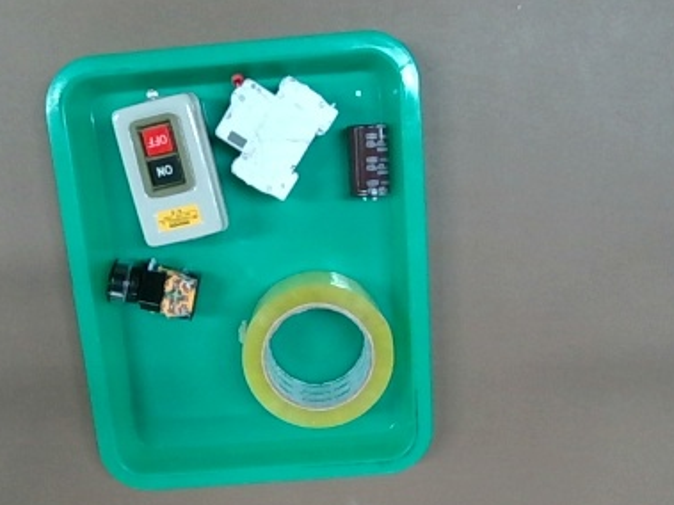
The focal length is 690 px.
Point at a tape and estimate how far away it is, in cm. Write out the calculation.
Pixel: (337, 400)
Edges: (262, 297), (370, 405)
Span in pixels = √((370 − 262)² + (405 − 297)²) = 153 px
Real span ≈ 11.4 cm
Distance from the camera = focal length × real span ÷ span in pixels = 690 × 11.4 ÷ 153 = 51.4 cm
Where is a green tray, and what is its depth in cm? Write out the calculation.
Pixel: (178, 418)
Edges: (228, 43), (265, 480)
Span in pixels = √((265 − 228)² + (480 − 43)²) = 439 px
Real span ≈ 33.1 cm
Distance from the camera = focal length × real span ÷ span in pixels = 690 × 33.1 ÷ 439 = 52.0 cm
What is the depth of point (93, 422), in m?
0.572
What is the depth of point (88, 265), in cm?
50.8
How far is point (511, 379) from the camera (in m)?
0.557
